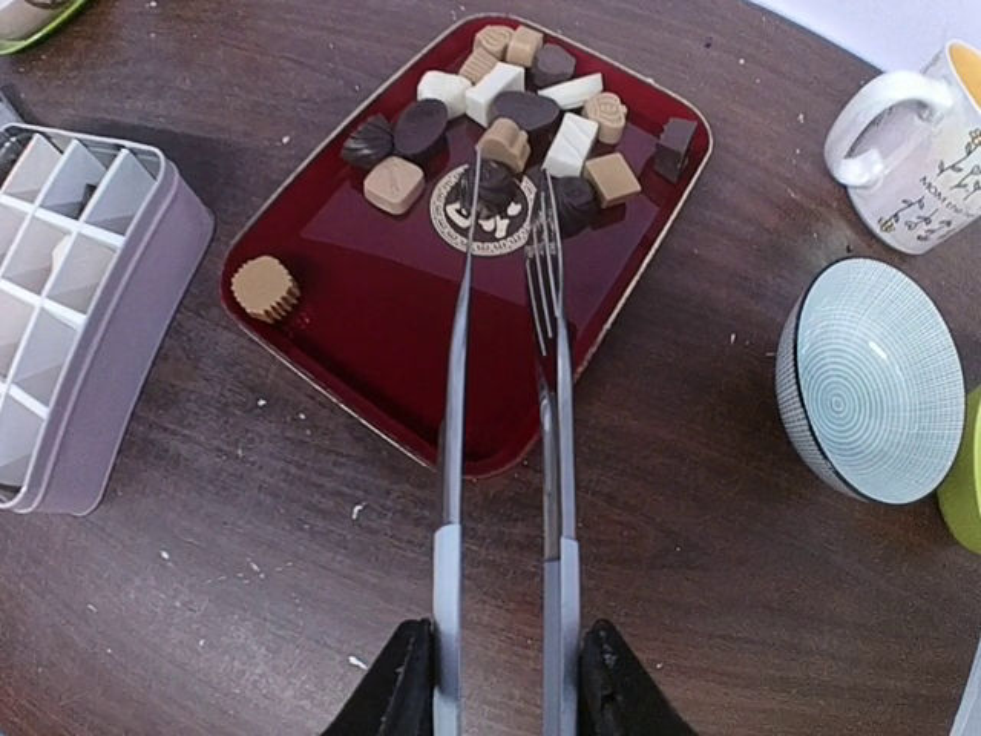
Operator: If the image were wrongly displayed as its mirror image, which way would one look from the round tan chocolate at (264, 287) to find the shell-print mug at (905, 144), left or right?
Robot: left
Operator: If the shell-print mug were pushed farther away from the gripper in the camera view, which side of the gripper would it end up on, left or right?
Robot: right
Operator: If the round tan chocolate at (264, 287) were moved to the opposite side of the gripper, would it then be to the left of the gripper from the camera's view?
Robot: no
